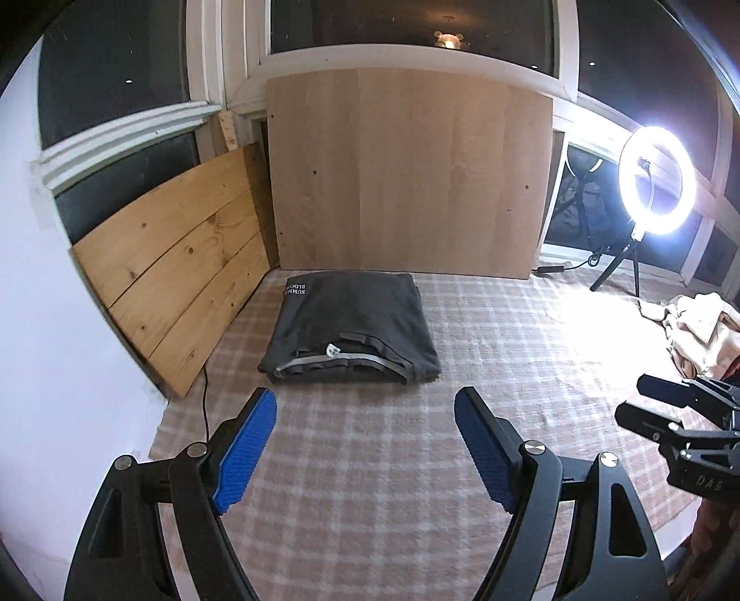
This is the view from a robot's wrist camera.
Prompt: Which one is farther, camera-wise: pixel (508, 481) or pixel (230, 327)?
Response: Pixel (230, 327)

Prompt: Check if pixel (585, 215) is closer to camera than pixel (370, 477).
Response: No

Prompt: distance from camera to pixel (241, 309)? No need to be exact.
Response: 49 cm

Prompt: Which is closer to the camera if you compare pixel (572, 174) and pixel (284, 76)?
Response: Pixel (284, 76)

